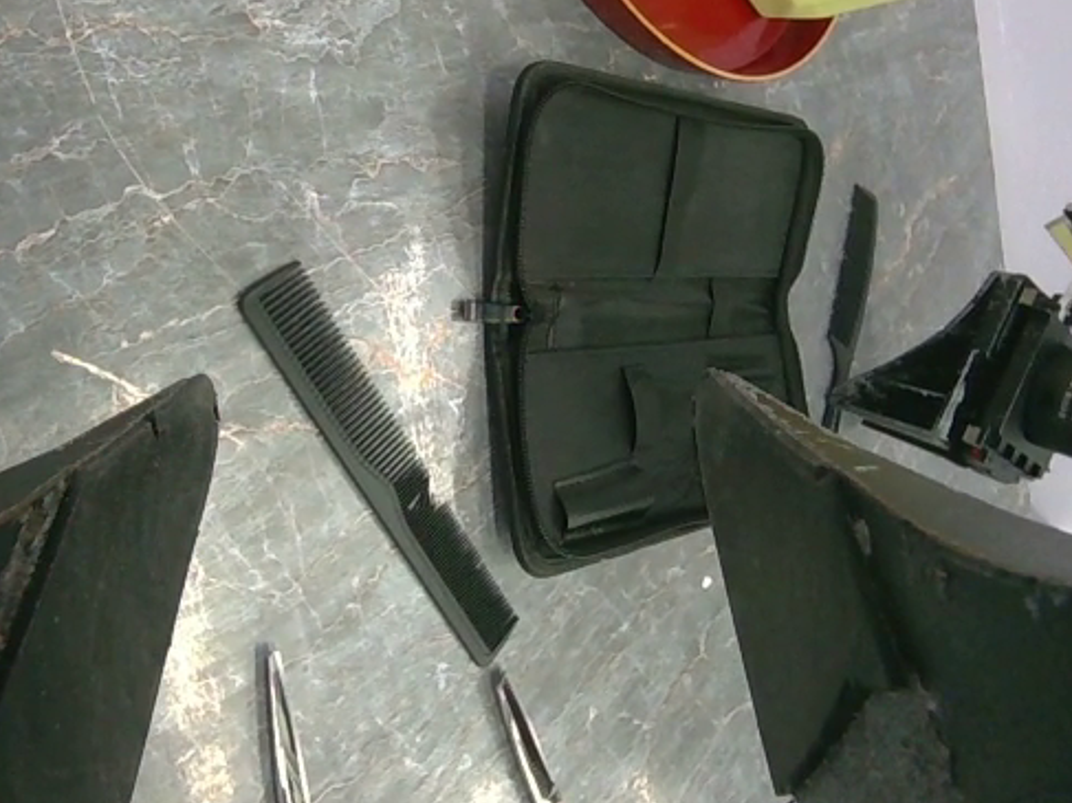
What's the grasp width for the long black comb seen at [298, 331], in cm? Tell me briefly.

The true width of the long black comb seen at [298, 331] is 2.7 cm.

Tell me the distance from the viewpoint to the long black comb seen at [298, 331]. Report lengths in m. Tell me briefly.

Looking through the camera, the long black comb seen at [298, 331] is about 0.306 m away.

